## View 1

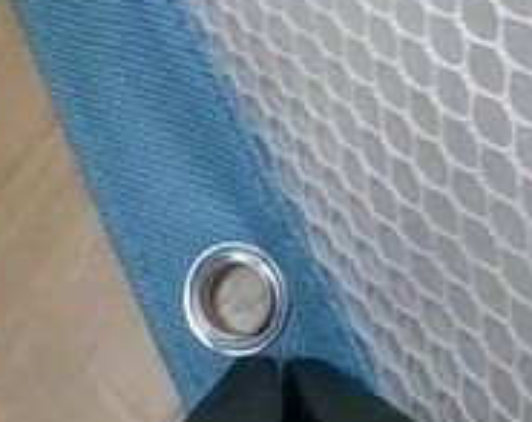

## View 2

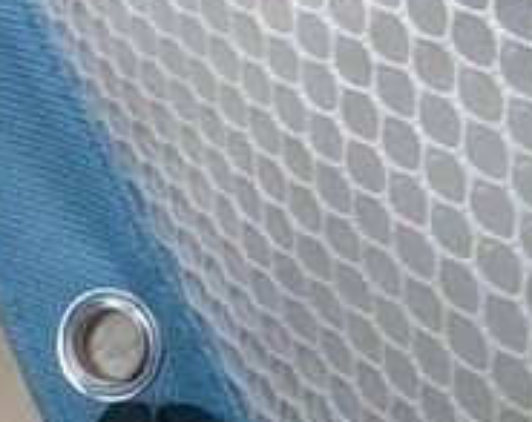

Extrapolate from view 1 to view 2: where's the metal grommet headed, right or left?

left

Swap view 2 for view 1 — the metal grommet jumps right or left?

right

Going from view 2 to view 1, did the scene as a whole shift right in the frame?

yes

